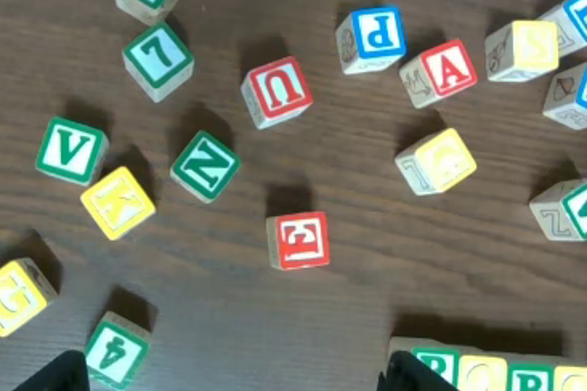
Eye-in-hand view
With the camera looking straight north, which compass direction, east or west, leads from the yellow-faced wooden cube @ (x=15, y=292) toward the yellow block @ (x=119, y=204)? east
Suppose a hand presses on the camera-view left side of the yellow-faced wooden cube @ (x=15, y=292) and shoves it sideways; will the yellow-faced wooden cube @ (x=15, y=292) go away from the gripper or toward the gripper? toward the gripper
Which object has less sideways clearance from the picture's right border, the red-lettered cube @ (x=276, y=90) or the yellow block @ (x=119, y=204)? the red-lettered cube
